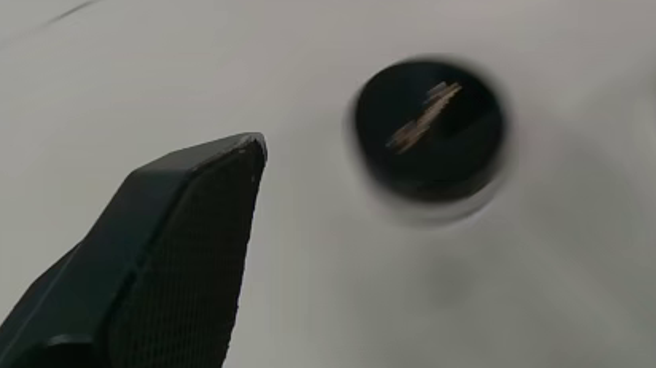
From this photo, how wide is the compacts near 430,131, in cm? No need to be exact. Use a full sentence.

The breadth of the compacts near 430,131 is about 5 cm.

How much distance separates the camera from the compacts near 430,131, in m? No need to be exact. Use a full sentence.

The range from the camera to the compacts near 430,131 is 0.20 m.

